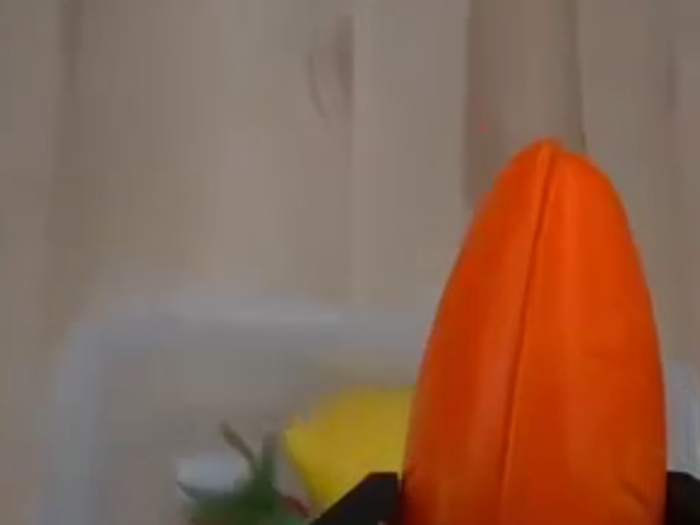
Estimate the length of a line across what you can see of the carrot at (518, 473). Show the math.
Physical size ~ 3.3 cm
Edge pixels: (403, 471), (665, 476)
Apparent size = sqrt((665 - 403)**2 + (476 - 471)**2) = 262 px
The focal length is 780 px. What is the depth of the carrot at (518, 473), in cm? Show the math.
Distance = focal length * physical size / apparent size = 780 * 3.3 / 262 = 9.8 cm
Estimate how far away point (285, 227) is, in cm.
25.8
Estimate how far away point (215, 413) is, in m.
0.241
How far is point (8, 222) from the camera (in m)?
0.229
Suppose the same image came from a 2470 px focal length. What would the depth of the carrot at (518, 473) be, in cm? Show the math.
Distance = focal length * physical size / apparent size = 2470 * 3.3 / 262 = 31.1 cm
